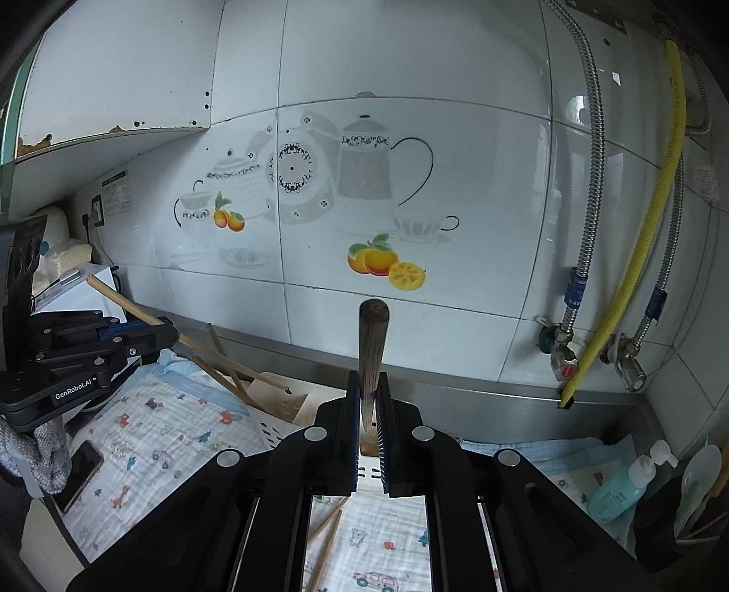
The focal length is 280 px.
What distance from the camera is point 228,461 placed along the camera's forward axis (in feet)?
0.192

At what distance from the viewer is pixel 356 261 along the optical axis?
351mm

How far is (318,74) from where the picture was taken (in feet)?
0.808

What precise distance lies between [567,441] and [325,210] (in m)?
0.532

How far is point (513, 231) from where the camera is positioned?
27.8 cm

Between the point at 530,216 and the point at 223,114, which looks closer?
the point at 530,216

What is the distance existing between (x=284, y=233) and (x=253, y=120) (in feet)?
0.556

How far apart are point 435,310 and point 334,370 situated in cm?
17.4

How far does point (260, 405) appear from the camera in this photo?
1.063 ft

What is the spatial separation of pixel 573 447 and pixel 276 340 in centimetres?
55.6

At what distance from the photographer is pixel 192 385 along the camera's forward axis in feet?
1.597

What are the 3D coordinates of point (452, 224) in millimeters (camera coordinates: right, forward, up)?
(101, 297, 96)

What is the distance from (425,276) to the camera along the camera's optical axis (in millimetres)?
335

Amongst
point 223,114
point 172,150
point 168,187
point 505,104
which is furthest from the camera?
point 168,187

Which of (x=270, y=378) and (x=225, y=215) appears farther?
(x=225, y=215)

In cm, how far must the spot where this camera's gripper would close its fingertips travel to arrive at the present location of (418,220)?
23.3

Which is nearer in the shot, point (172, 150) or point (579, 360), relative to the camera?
point (579, 360)

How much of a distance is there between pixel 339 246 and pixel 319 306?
0.097 metres

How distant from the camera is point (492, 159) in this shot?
9.78 inches

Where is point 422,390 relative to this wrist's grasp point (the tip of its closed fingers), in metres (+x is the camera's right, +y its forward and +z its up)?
(0.083, 0.255, -0.079)

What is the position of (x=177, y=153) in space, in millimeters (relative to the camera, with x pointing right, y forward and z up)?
(-314, 340, 263)

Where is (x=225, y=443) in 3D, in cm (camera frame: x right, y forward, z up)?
(-22.6, 38.1, -21.9)

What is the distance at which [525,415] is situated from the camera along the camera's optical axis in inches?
13.97

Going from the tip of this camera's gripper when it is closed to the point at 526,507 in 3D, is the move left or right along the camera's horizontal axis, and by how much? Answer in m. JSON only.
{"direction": "right", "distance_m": 0.034}

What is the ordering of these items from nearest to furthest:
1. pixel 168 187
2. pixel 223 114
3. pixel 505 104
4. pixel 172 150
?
pixel 505 104 → pixel 223 114 → pixel 172 150 → pixel 168 187

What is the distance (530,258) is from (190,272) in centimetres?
54.2

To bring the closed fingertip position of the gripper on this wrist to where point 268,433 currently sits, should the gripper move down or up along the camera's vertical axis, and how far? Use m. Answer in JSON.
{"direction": "down", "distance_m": 0.120}
